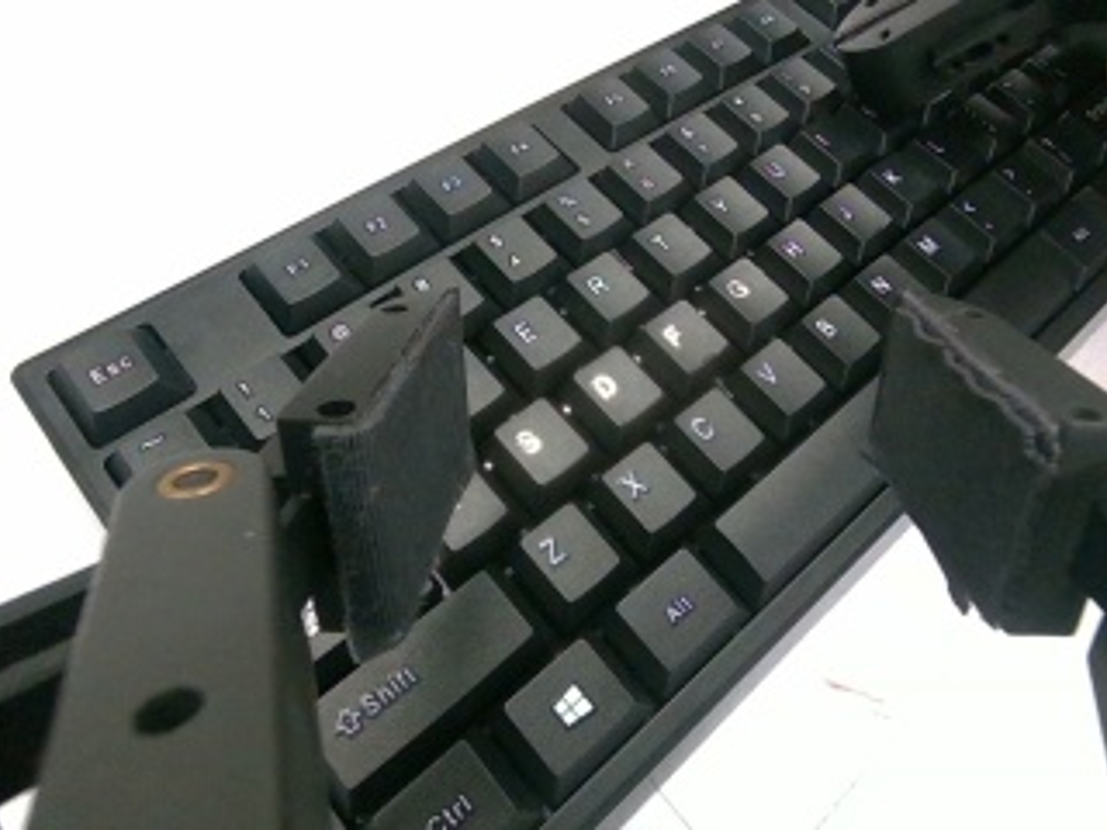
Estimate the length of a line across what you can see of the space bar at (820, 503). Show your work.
Actual size ≈ 1.6 cm
Opposite edges: (784, 463), (842, 527)
Size in pixels = √((842 - 784)² + (527 - 463)²) = 86 px
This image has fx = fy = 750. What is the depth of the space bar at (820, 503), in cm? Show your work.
Depth = focal length × actual size / size in pixels = 750 × 1.6 / 86 = 14.0 cm
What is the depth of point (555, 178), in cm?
17.2
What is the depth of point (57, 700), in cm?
6.5
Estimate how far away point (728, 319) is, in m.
0.159
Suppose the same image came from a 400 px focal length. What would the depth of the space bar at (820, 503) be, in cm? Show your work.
Depth = focal length × actual size / size in pixels = 400 × 1.6 / 86 = 7.4 cm
